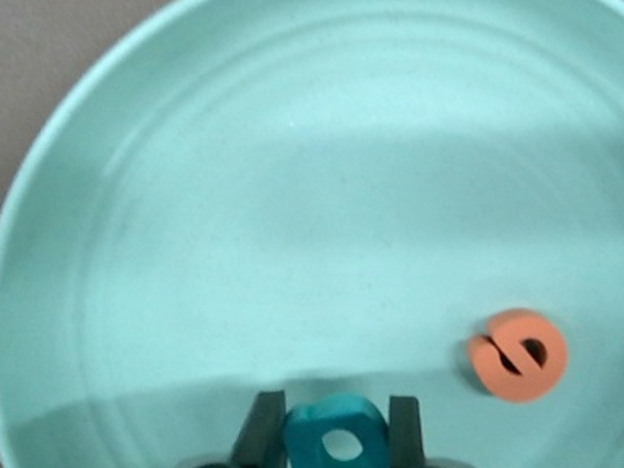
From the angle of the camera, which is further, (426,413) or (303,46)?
(426,413)

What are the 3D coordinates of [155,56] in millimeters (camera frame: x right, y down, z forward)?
(-34, -39, 141)

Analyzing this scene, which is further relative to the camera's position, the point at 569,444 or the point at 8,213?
the point at 569,444

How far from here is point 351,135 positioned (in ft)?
0.53

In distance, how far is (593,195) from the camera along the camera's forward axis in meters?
0.17

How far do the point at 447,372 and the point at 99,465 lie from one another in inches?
3.77

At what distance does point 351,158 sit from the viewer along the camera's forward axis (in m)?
0.16

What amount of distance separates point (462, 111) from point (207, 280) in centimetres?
8.1

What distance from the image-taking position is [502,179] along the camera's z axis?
16.5 cm

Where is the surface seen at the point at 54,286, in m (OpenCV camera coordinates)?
(-0.061, 0.012, 0.159)

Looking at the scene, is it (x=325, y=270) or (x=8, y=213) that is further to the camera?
(x=325, y=270)

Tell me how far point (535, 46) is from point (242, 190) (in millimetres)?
83

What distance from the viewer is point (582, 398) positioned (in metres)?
0.18

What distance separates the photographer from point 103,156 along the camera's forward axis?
0.499 feet

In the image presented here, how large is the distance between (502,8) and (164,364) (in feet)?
0.41

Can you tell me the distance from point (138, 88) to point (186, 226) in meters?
0.04

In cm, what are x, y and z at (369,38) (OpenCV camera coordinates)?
(1.4, -4.9, 15.4)

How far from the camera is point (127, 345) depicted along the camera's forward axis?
0.17 m

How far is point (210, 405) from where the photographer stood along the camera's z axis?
17.9cm

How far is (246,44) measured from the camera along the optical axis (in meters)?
0.15

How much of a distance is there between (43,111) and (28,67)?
1.1 cm
